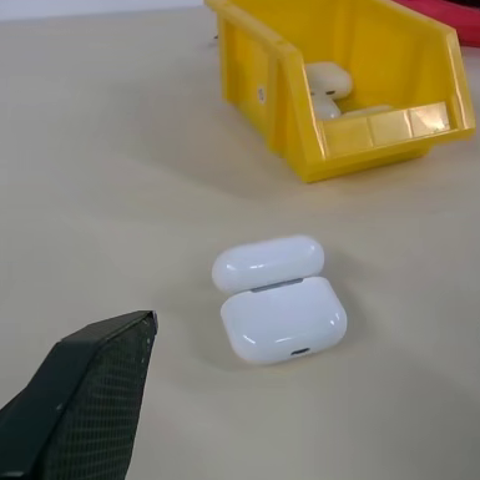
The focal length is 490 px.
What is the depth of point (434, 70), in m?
0.307
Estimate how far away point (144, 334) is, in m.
0.094
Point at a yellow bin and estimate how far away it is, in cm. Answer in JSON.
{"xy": [402, 55], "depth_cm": 32.9}
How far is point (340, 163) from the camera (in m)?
0.285
